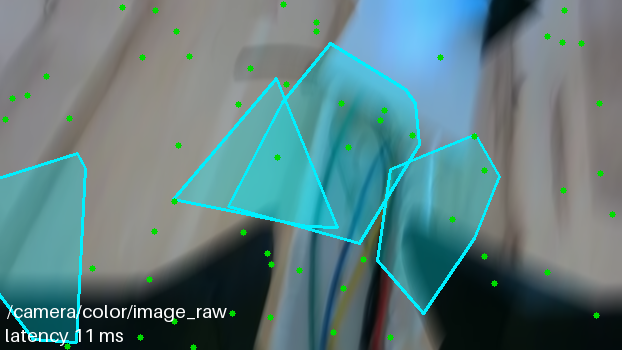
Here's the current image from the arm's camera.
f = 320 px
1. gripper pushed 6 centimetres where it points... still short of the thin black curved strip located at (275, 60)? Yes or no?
yes
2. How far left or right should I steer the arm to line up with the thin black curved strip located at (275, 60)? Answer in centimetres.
left by 3.7 centimetres
